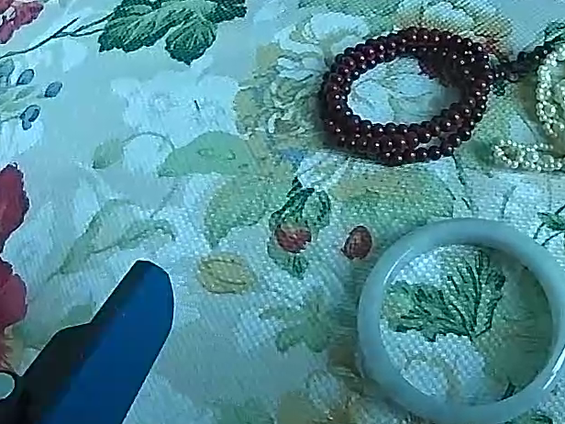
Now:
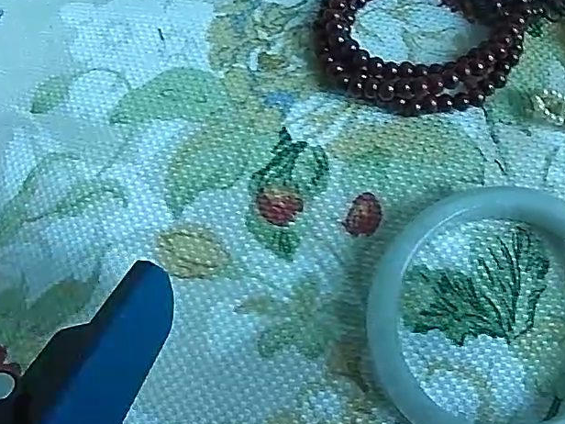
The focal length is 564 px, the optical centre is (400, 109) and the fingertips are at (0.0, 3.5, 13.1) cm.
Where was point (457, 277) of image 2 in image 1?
[430, 289]
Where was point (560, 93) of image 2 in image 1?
[516, 142]
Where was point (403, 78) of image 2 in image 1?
[387, 136]
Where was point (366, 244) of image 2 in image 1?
[359, 265]
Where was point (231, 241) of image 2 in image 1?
[256, 265]
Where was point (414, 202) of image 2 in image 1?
[396, 232]
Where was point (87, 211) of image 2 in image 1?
[143, 244]
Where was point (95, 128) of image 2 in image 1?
[147, 180]
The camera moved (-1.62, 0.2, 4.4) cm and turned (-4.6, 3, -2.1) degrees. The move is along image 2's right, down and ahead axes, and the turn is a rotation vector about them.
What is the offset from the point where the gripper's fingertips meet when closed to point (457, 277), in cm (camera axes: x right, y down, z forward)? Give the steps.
In image 1: (430, 289)
Lens distortion: small
With the camera's turn undone = (430, 289) rotated by (4.6, -3, 2.1) degrees = (394, 240)
Parallax in x = 394 - 457 = -63 px
Pixels from centre = 394 - 400 = -6 px
Depth = (focal length · move right - pixels from centre · move ahead) / parallax = (564 · (-1.62) - (-6) · 4.4) / (-63) = (-913.68 - (-26.4)) / (-63) = -887.28 / (-63) = 14.1 cm
Right of the camera = (x - centre x) · depth / focal length = (457 - 400) · 14.1 / 564 = 1.4 cm
Down from the camera = (y - centre y) · depth / focal length = (277 - 109) · 14.1 / 564 = 4.2 cm
Offset = (right, down, depth) - fingertips = (1.4, 4.2, 14.1) - (0.0, 3.5, 13.1) = (1.4, 0.7, 1.0) cm
Between the fingers? maybe
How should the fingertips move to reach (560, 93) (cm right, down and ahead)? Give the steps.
In image 1: (516, 142)
Lens distortion: small
With the camera's turn undone = (516, 142) rotated by (4.6, -3, 2.1) degrees = (485, 100)
Parallax in x = 485 - 560 = -75 px
Pixels from centre = 485 - 400 = 85 px
Depth = (focal length · move right - pixels from centre · move ahead) / parallax = (564 · (-1.62) - 85 · 4.4) / (-75) = (-913.68 - 374) / (-75) = -1287.68 / (-75) = 17.2 cm
Right of the camera = (x - centre x) · depth / focal length = (560 - 400) · 17.2 / 564 = 4.9 cm
Down from the camera = (y - centre y) · depth / focal length = (93 - 109) · 17.2 / 564 = -0.5 cm
Offset = (right, down, depth) - fingertips = (4.9, -0.5, 17.2) - (0.0, 3.5, 13.1) = (4.9, -4.0, 4.1) cm
Between the fingers? no
